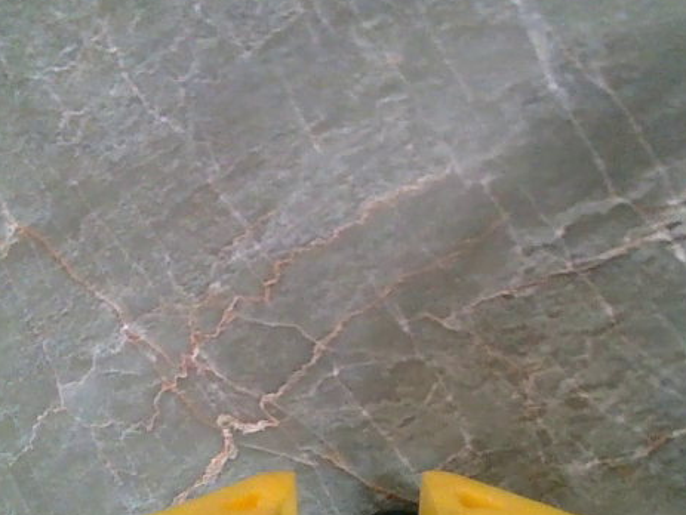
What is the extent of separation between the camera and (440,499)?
0.256 feet

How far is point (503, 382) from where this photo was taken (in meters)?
0.09

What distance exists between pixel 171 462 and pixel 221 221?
5.7 centimetres

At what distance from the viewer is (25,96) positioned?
0.12 meters

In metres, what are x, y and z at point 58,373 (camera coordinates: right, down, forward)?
(-0.066, 0.027, 0.134)

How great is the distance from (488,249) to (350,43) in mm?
38

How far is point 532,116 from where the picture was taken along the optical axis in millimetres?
82

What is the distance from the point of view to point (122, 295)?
0.12 metres

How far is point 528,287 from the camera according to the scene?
87mm

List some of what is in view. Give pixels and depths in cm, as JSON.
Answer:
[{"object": "table", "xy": [351, 197], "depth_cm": 9.6}]

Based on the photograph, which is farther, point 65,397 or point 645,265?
point 65,397

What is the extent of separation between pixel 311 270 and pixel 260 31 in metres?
0.04

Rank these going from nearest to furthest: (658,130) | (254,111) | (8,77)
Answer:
1. (658,130)
2. (254,111)
3. (8,77)

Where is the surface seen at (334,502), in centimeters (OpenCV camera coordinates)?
(-0.2, 4.8, 11.0)

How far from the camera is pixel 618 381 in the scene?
0.278 feet

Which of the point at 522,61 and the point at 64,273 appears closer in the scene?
the point at 522,61

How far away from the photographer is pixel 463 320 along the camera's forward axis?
0.303ft

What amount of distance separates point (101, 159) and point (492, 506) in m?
0.09
